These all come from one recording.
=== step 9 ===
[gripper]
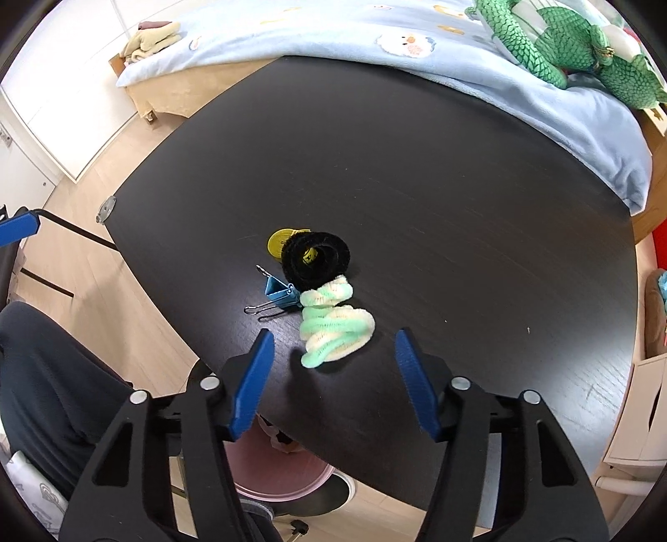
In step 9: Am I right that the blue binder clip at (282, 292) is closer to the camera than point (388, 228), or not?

Yes.

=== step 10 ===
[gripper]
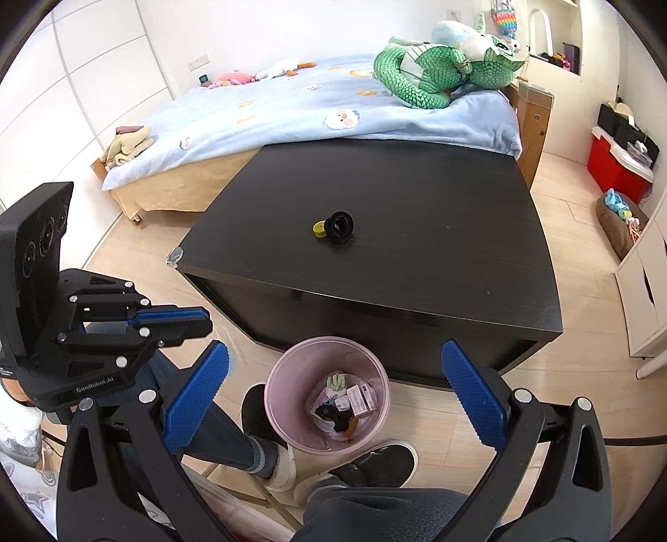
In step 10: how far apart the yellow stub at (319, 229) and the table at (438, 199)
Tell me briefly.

It's about 18.2 centimetres.

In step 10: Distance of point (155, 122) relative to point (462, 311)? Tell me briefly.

Looks like 171.4 centimetres.

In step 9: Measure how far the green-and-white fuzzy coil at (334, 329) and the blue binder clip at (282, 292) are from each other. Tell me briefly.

Around 3.5 centimetres.

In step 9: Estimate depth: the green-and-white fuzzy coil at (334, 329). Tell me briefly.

I'd say 11.7 centimetres.

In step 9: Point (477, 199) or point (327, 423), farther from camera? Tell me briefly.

Point (477, 199).

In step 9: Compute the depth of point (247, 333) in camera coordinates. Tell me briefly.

Close to 14.8 centimetres.

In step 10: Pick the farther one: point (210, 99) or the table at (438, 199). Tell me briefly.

Looks like point (210, 99).

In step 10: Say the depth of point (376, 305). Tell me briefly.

Its depth is about 27.0 centimetres.

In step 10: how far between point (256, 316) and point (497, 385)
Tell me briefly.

My estimate is 50.7 centimetres.

